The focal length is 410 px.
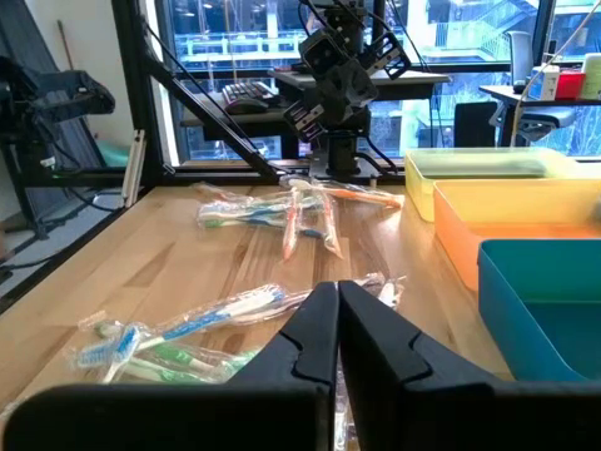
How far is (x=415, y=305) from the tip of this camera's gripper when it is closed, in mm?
320

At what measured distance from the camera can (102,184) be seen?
2.654 feet

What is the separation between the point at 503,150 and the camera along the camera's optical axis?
72.8 cm

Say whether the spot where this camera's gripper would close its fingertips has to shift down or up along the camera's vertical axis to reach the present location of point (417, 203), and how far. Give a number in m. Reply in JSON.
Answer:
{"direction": "up", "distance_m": 0.052}

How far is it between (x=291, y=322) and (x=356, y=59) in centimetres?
53.0

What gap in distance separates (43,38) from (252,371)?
374.8 centimetres

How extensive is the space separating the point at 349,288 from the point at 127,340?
27.5 cm

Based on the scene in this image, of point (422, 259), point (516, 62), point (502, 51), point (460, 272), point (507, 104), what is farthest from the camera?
point (502, 51)

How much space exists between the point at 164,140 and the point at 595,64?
2219 millimetres

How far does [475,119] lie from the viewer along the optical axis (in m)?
3.14

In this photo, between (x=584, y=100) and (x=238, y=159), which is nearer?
(x=238, y=159)

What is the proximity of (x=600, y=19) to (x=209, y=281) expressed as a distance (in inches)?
156.06

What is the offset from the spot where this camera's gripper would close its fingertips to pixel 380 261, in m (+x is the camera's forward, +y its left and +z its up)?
(0.380, -0.084, -0.024)

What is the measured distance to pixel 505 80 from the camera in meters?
3.36

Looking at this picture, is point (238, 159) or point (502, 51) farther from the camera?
point (502, 51)

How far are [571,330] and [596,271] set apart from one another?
0.07 meters

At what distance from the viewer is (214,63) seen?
3543mm

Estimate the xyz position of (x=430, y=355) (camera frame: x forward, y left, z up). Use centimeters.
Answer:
(6.5, -2.1, -2.1)

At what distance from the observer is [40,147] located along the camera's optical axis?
79.4 cm

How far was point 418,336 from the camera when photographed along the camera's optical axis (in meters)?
0.07

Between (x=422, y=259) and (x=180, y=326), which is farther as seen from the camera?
(x=422, y=259)

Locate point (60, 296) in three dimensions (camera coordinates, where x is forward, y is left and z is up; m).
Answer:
(0.437, 0.258, -0.076)

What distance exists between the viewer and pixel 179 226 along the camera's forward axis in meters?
0.60

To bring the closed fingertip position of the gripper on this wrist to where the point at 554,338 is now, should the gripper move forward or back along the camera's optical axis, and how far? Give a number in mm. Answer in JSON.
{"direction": "forward", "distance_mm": 242}

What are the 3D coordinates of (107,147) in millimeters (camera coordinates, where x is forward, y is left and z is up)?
(3256, 1549, 626)

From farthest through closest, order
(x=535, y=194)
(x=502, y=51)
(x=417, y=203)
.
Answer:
(x=502, y=51)
(x=417, y=203)
(x=535, y=194)

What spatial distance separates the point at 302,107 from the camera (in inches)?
23.08
